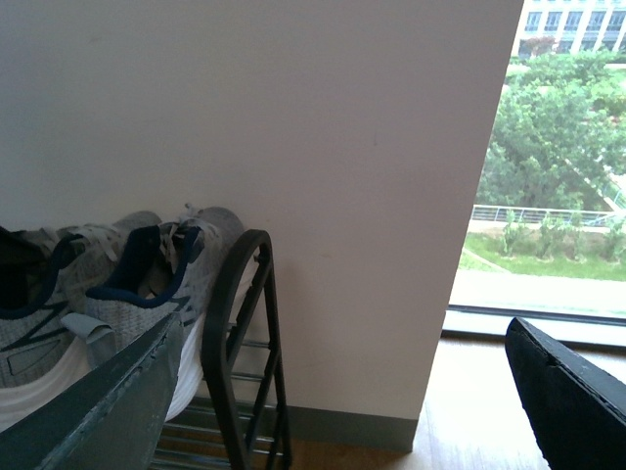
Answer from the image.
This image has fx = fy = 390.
Distance from camera: which is greater, the surface at (594,385) or the surface at (316,194)?

The surface at (316,194).

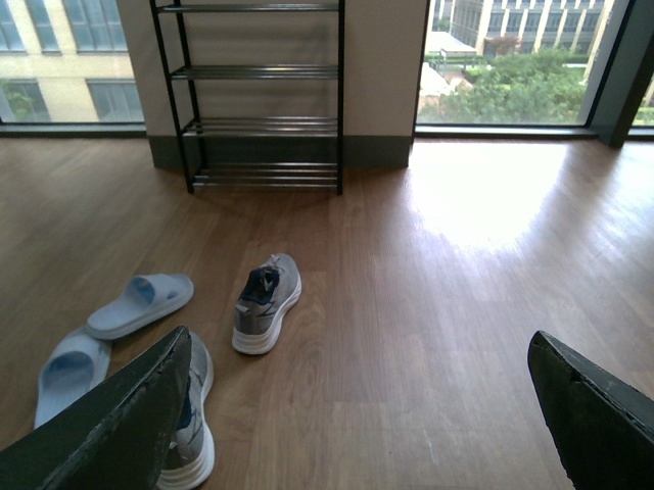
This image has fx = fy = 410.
Distance from camera: which is greater, the surface at (80,187) or the surface at (91,469)?

The surface at (80,187).

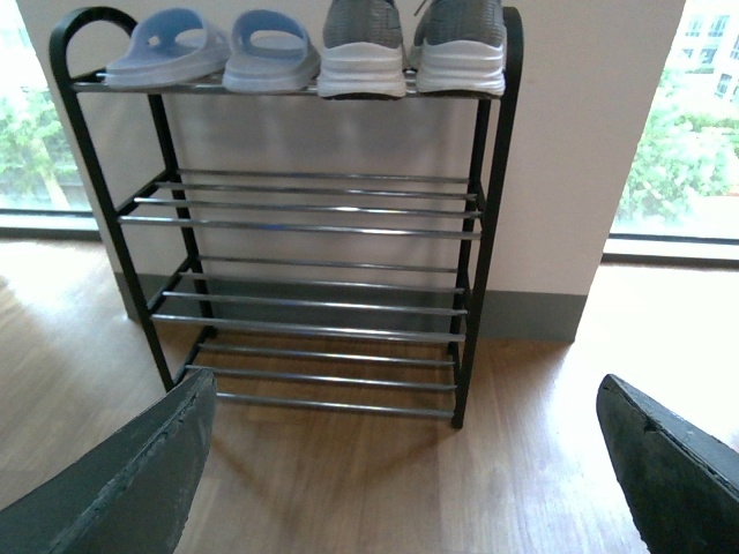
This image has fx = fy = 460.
Distance from camera: which is greater, the surface at (667,166) or the surface at (355,465)?

The surface at (667,166).

